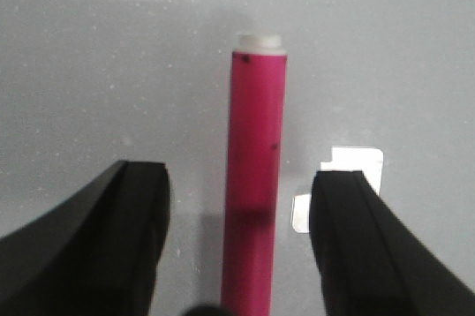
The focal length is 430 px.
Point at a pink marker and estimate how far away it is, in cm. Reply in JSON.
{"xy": [260, 57], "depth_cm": 11.5}
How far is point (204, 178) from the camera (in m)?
0.14
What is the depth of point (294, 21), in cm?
13.2
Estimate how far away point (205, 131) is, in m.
0.13
